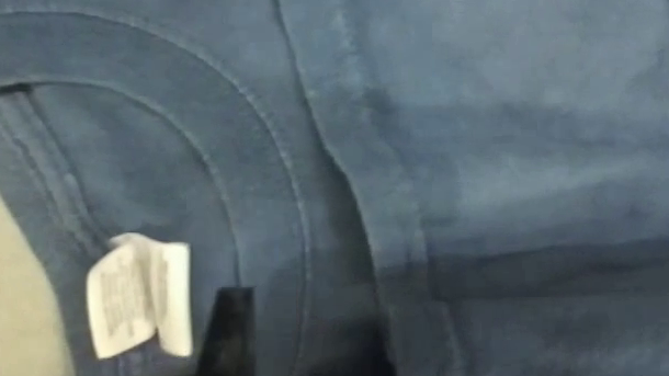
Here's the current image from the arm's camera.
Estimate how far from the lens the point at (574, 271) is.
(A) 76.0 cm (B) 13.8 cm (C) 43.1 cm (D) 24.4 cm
(D) 24.4 cm

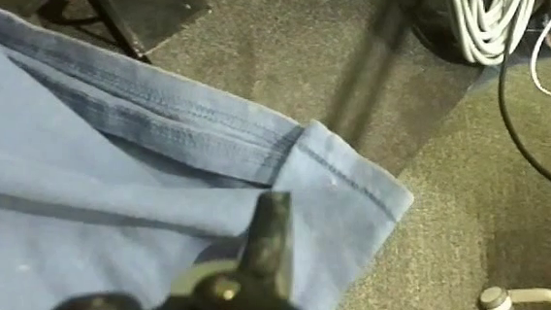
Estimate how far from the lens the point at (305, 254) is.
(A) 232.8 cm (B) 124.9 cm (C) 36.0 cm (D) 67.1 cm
(C) 36.0 cm

